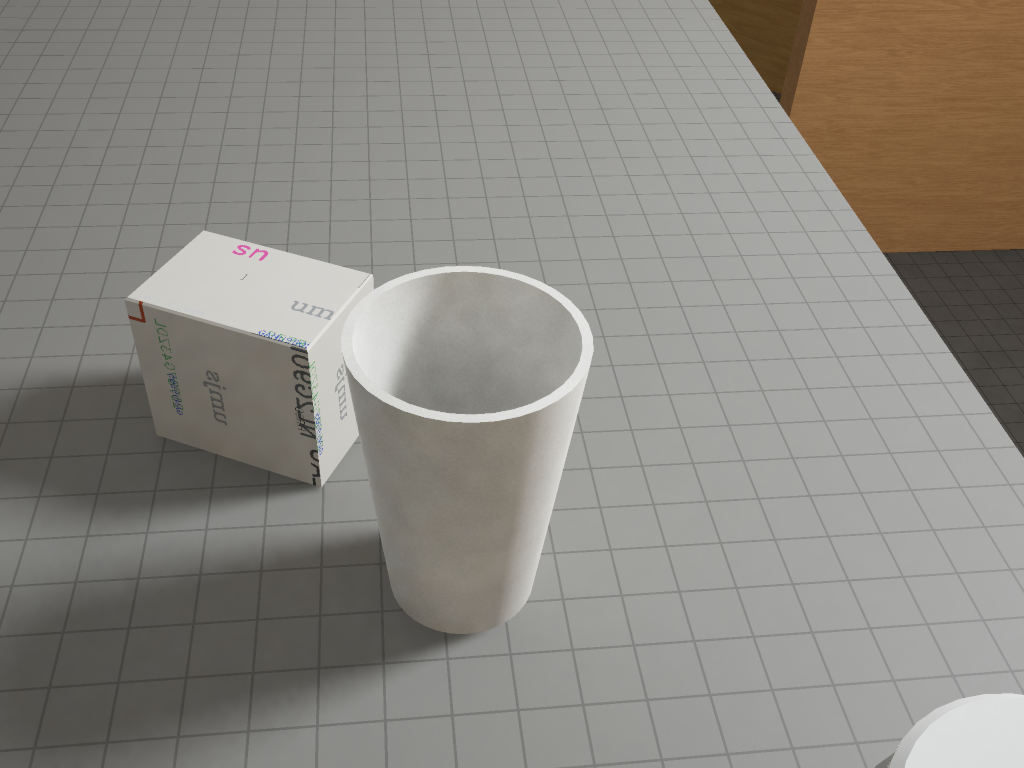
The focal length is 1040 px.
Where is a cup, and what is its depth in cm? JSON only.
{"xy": [464, 468], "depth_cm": 27.1}
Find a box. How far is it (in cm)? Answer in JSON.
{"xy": [249, 354], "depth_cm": 34.6}
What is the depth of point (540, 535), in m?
0.316
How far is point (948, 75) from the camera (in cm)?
172.2
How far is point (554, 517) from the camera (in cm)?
37.2
